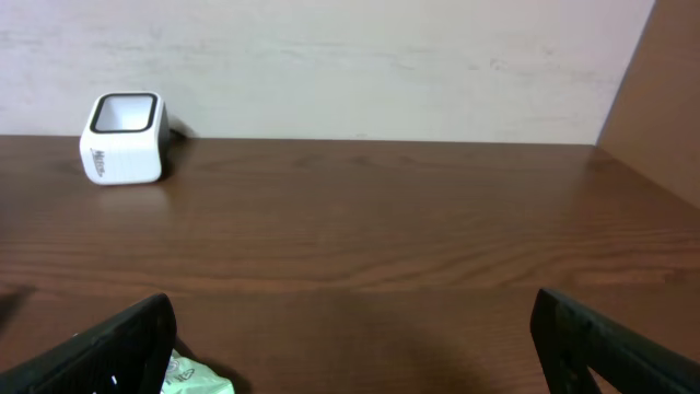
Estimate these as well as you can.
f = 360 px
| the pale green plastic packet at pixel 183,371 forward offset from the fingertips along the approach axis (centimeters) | 8.6 |
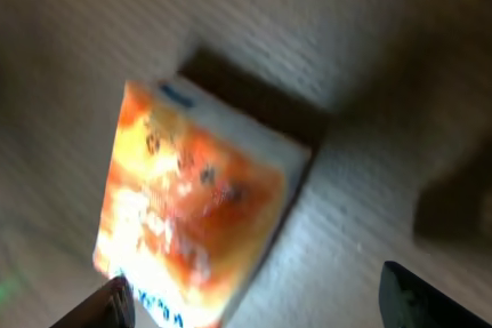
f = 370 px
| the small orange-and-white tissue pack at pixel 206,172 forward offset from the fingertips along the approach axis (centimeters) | 1.1 |
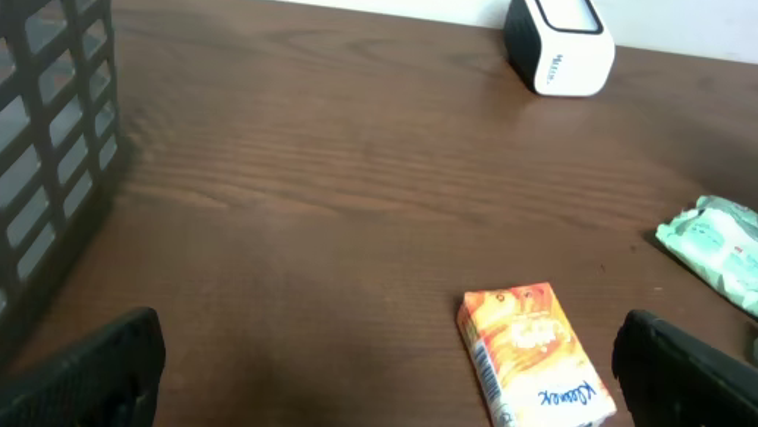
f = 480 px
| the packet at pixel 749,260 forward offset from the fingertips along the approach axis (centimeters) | 19.2 |
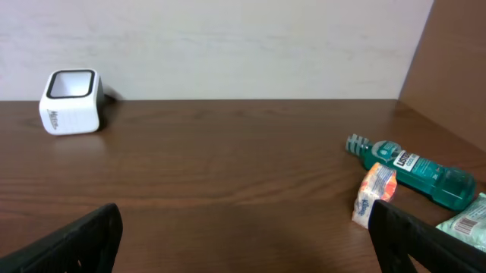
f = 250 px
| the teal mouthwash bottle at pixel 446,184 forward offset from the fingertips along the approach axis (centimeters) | 20.6 |
